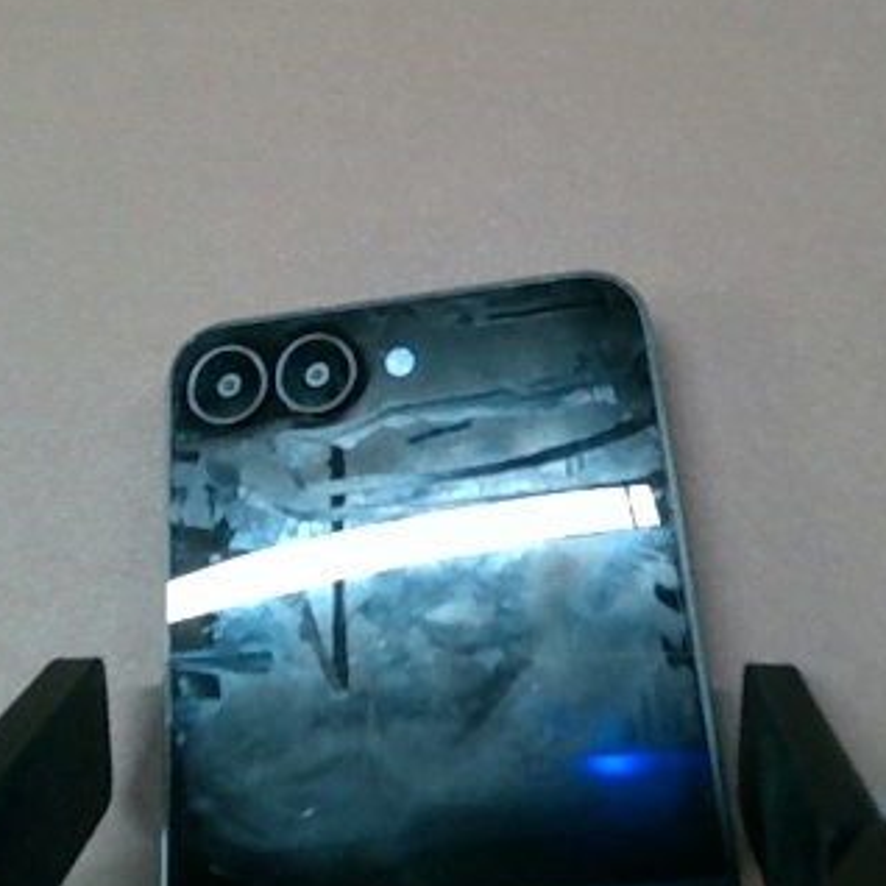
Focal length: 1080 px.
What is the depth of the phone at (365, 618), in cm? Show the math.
Real size ≈ 7.1 cm
Edges: (168, 641), (689, 582)
Apparent size = √((689 − 168)² + (641 − 582)²) = 524 px
Distance from the camera = focal length × real size / apparent size = 1080 × 7.1 / 524 = 14.6 cm
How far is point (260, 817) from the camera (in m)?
0.138
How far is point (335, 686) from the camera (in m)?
0.142
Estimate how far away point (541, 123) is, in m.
0.187
